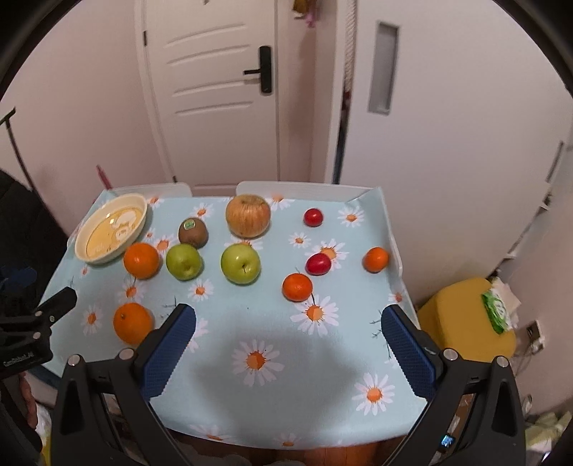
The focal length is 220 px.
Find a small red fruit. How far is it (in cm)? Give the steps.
Position in the image: (319, 262)
Edges: (306, 264), (331, 264)
Size in the image = 331 − 306 = 25 px
Actual size ≈ 3.5 cm
Depth = focal length × actual size / size in the image = 220 × 3.5 / 25 = 30.8 cm
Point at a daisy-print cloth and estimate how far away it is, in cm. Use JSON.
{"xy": [269, 371], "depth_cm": 22.0}
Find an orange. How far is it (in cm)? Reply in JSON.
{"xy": [132, 319], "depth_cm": 21.2}
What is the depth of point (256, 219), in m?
0.322
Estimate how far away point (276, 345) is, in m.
0.242
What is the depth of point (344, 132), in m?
0.389
